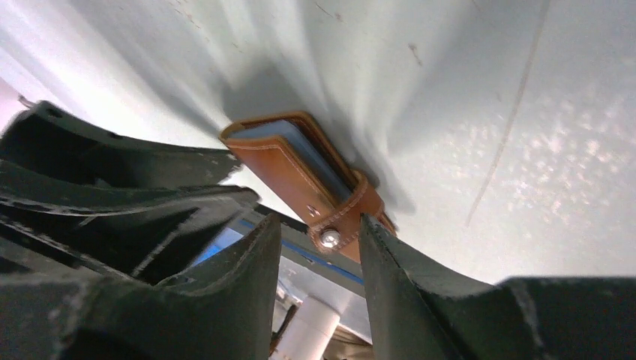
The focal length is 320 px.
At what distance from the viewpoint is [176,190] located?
180mm

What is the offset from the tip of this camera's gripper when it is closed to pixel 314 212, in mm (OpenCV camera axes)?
(-3, -1, 21)

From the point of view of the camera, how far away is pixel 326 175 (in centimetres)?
15.2

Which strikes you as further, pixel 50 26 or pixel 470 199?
pixel 50 26

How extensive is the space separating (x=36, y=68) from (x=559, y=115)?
17.93 inches

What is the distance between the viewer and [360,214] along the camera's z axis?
5.86 inches

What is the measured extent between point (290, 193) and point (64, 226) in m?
0.108

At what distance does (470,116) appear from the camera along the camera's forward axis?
0.104 metres

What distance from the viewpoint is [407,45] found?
0.095 metres

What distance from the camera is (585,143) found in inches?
3.56

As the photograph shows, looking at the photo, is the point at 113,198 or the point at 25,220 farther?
the point at 113,198

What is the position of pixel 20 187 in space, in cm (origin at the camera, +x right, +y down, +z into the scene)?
(-12.6, 0.2, 13.4)

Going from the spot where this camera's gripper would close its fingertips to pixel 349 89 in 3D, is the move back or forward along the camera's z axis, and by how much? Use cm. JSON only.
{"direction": "back", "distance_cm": 2.7}

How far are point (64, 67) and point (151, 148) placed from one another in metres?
0.164

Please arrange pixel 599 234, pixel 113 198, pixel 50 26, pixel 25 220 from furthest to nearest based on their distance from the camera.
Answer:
pixel 50 26 > pixel 113 198 > pixel 25 220 > pixel 599 234

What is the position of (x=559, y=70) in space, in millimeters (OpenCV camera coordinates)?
(59, -28, 79)

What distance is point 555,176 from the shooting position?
0.344 feet

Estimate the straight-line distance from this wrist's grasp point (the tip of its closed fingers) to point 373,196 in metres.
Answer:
0.028

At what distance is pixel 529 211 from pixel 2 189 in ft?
0.683

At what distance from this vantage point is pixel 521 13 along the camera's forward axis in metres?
0.074

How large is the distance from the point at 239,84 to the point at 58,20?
0.506ft

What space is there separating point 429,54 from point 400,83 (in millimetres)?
15

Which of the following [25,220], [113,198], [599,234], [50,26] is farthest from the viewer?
[50,26]

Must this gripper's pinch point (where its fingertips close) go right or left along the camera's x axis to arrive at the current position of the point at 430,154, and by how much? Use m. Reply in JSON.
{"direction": "right", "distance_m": 0.044}

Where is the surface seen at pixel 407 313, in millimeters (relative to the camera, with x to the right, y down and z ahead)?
(18, 27, 66)

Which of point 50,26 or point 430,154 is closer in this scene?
point 430,154

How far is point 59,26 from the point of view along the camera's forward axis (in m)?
0.217
